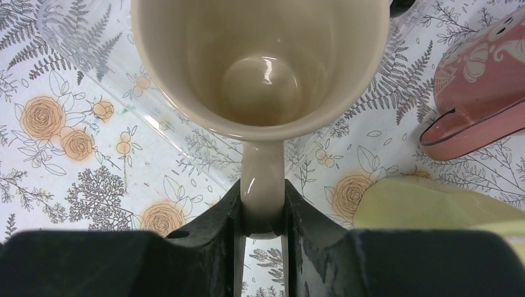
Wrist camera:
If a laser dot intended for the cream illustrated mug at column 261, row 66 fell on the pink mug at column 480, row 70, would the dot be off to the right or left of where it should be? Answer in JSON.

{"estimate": "right"}

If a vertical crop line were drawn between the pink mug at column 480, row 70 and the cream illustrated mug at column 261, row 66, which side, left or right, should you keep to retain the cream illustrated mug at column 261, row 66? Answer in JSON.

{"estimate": "left"}

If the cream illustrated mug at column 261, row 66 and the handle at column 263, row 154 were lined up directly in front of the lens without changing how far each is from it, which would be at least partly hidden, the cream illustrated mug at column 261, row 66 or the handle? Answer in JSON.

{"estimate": "the cream illustrated mug"}

